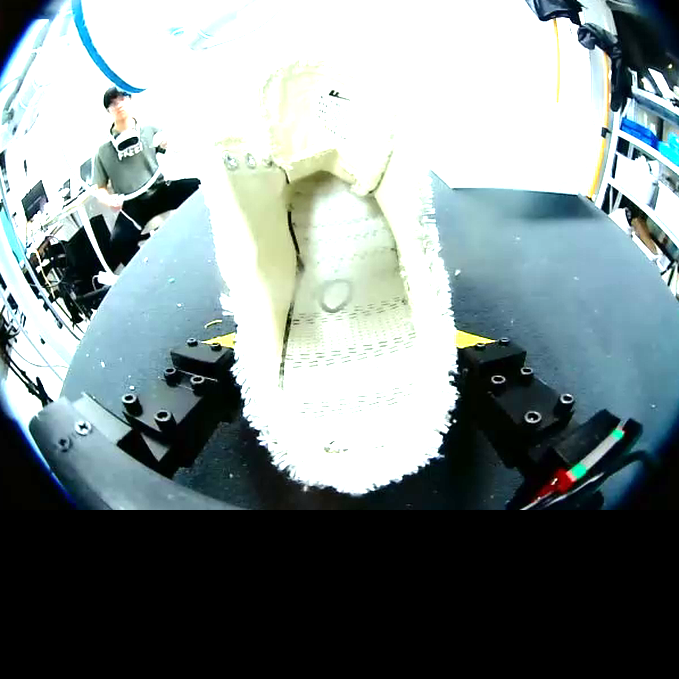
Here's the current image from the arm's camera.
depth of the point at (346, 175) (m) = 0.16
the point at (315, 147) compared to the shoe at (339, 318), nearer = shoe at (339, 318)
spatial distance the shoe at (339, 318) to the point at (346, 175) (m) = 0.09
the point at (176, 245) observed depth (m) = 0.20
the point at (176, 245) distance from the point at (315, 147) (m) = 0.17
